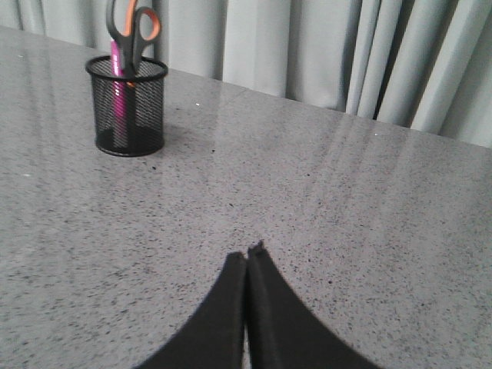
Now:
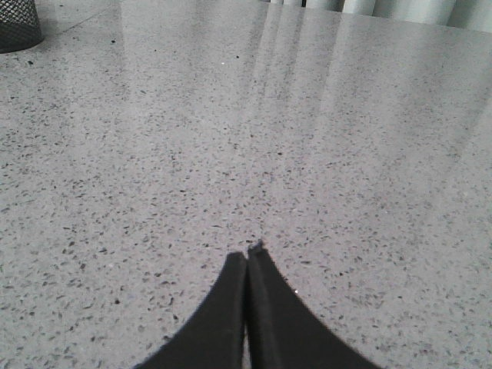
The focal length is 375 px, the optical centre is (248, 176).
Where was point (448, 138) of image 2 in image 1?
[479, 287]
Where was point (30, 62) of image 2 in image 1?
[153, 167]
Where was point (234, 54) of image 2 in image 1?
[306, 172]
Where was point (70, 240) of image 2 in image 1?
hidden
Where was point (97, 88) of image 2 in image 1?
[198, 197]
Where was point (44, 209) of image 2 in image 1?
[159, 305]
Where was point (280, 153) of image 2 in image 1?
[329, 281]
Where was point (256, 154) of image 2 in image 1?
[310, 279]
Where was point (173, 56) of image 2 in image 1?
[257, 169]
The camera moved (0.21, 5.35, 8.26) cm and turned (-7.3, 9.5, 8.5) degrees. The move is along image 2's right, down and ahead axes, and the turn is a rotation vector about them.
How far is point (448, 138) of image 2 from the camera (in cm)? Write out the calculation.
Match in image 1: (479, 287)
Lens distortion: small
Without the rotation = (479, 287) rotated by (7.3, -9.5, -8.5) degrees = (405, 203)
Shift in y = 203 - 138 = 65 px
Pixels from centre = 203 - 176 = 27 px
Depth = (focal length · move down - pixels from centre · move ahead) / shift = (375 · 5.35 - 27 · 8.26) / 65 = (2006.25 - 223.02) / 65 = 1783.23 / 65 = 27.4 cm
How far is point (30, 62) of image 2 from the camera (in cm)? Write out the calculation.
Match in image 1: (153, 167)
Lens distortion: small
Without the rotation = (153, 167) rotated by (7.3, -9.5, -8.5) degrees = (78, 137)
Shift in y = 137 - 62 = 75 px
Pixels from centre = 137 - 176 = -39 px
Depth = (focal length · move down - pixels from centre · move ahead) / shift = (375 · 5.35 - (-39) · 8.26) / 75 = (2006.25 - (-322.14)) / 75 = 2328.39 / 75 = 31.0 cm
